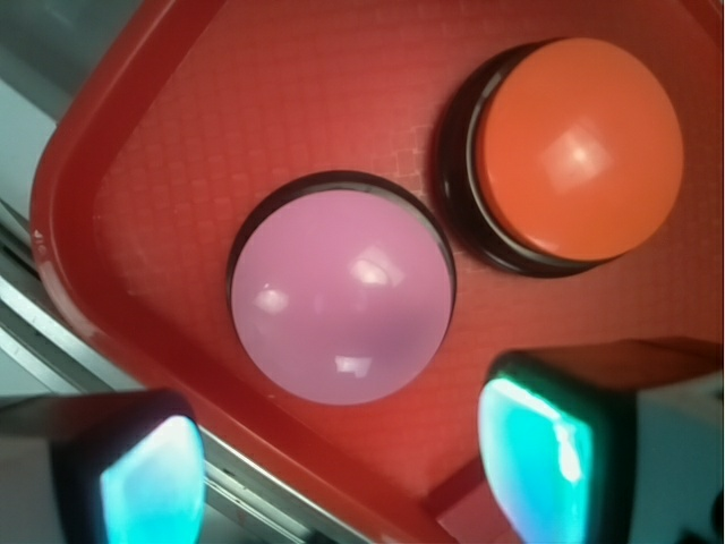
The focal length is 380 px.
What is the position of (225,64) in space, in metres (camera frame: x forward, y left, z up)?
(0.139, 0.045, 0.081)

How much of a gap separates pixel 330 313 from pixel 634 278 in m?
0.133

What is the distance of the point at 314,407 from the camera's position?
15.7cm

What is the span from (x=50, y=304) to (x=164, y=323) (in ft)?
0.146

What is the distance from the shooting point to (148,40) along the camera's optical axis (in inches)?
4.85

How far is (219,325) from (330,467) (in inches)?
2.92

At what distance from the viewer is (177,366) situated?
143mm

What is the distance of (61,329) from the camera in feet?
0.455

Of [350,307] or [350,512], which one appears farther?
[350,512]

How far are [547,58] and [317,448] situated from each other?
0.163 m

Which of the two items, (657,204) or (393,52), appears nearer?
(657,204)

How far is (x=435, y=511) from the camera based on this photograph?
155 millimetres

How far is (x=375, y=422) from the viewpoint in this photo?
158mm

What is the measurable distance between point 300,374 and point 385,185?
6.9cm

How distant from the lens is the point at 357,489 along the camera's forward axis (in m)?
0.153

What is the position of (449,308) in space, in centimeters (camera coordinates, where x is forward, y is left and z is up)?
(11.8, -3.3, -1.0)

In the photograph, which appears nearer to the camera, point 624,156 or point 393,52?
point 624,156

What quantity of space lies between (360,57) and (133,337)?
138 mm

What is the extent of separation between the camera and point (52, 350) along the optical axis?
14.2cm

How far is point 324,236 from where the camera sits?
0.114 m

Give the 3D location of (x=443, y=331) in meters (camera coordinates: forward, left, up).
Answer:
(0.119, -0.032, -0.017)
